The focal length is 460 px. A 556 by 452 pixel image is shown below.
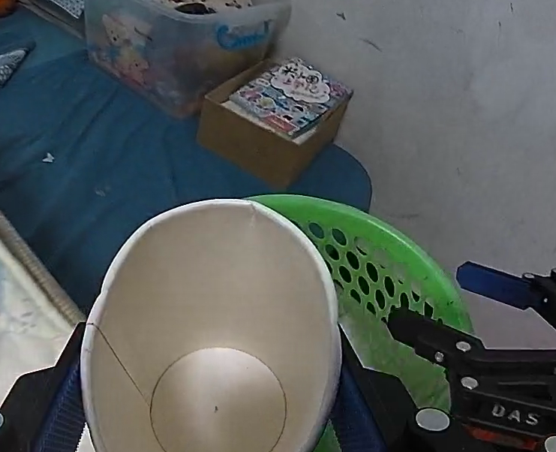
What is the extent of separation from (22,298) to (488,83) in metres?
0.822

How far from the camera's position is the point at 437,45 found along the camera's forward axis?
80.0 cm

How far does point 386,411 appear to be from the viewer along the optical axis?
8.7 centimetres

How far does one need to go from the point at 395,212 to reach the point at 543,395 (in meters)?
0.885

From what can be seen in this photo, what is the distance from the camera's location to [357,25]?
34.71 inches

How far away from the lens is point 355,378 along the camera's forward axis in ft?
0.326

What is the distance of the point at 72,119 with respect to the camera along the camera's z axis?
84.7cm

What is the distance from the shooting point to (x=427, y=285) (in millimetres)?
410

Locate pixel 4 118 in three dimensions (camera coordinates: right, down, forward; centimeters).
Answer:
(-54.8, -22.1, 80.2)

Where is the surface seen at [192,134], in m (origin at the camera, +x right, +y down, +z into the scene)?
(-0.169, -0.185, 0.903)

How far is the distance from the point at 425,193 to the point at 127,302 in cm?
91.9

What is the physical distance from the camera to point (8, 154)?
2.428 ft

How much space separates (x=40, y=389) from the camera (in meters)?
0.084

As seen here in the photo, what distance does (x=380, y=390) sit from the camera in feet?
0.309

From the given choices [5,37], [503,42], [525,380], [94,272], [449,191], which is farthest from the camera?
[5,37]

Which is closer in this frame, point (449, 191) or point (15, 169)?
point (15, 169)

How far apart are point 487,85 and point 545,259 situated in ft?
1.198

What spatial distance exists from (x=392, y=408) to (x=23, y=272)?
24.9 cm

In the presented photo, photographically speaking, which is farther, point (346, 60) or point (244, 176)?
point (346, 60)

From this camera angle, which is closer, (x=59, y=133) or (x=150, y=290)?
(x=150, y=290)

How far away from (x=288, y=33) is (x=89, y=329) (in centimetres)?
100.3

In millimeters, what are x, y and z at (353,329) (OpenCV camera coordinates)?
(84, 112, 489)

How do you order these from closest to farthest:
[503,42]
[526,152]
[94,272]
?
[94,272] < [503,42] < [526,152]
